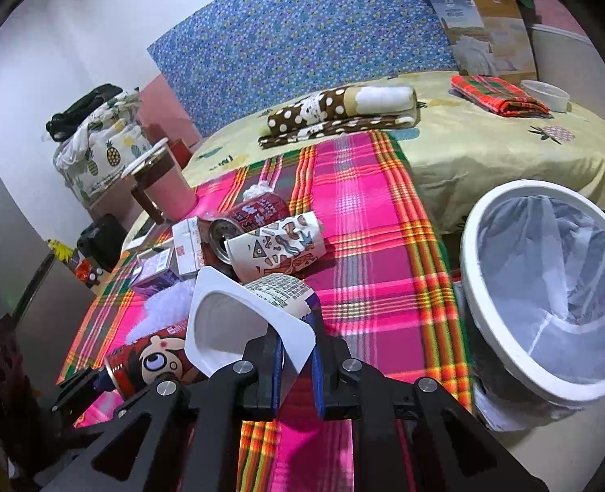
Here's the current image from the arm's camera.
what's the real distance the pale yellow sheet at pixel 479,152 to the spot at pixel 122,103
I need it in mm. I'd say 1417 mm.
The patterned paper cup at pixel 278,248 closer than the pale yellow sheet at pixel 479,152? yep
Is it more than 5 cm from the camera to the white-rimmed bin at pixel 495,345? yep
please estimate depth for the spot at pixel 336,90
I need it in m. The camera is 0.627 m from the spot at pixel 336,90.
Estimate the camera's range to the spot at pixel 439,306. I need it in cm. The spot at pixel 439,306 sits about 15.8 cm away.
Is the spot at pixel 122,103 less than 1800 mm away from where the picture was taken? yep
